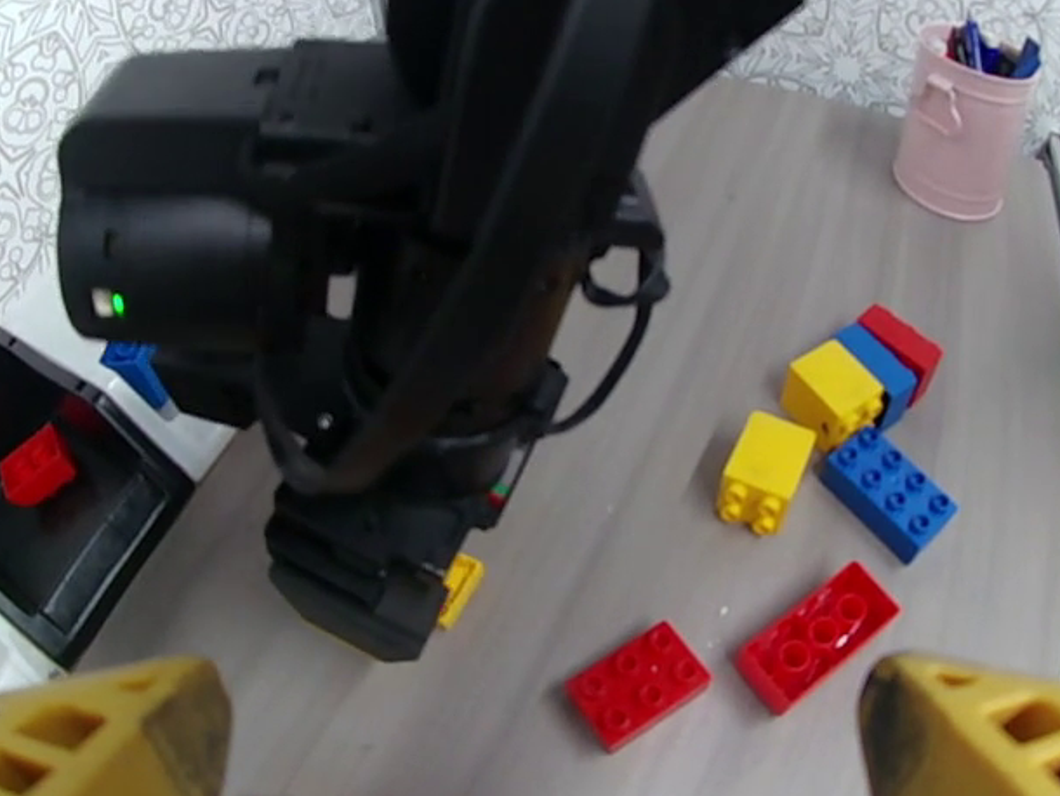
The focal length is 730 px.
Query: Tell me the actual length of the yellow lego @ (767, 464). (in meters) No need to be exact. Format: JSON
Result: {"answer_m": 0.05}
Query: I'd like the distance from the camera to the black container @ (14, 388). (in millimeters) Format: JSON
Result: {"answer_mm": 366}
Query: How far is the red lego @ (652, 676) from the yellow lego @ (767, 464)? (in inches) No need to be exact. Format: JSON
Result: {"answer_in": 4}
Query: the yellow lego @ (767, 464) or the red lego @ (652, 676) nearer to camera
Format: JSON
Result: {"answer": "red lego"}
